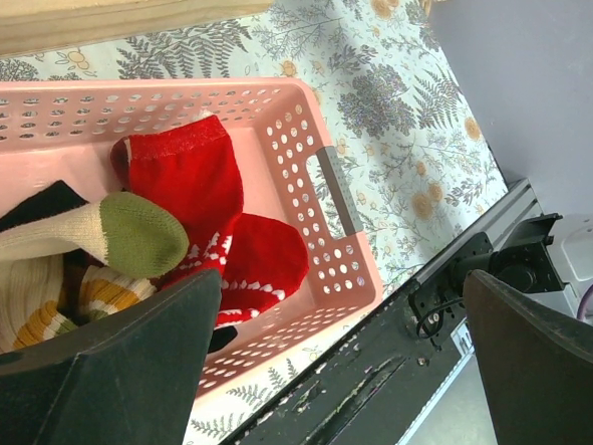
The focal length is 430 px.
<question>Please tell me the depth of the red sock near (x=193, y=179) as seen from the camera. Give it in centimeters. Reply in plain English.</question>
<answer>About 31.7 cm.</answer>
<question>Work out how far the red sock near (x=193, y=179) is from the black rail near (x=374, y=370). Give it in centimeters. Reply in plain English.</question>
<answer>I'd say 27.4 cm.</answer>
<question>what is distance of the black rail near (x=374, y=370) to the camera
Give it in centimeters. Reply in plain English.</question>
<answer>Close to 44.5 cm.</answer>
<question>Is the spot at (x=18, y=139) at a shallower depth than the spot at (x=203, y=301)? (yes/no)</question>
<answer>no</answer>
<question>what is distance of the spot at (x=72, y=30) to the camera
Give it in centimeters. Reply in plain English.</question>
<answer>I'd estimate 34.6 cm.</answer>
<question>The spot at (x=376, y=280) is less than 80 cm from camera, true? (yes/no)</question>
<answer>yes</answer>
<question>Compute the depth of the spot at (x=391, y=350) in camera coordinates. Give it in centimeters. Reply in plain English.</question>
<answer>Around 46.4 cm.</answer>
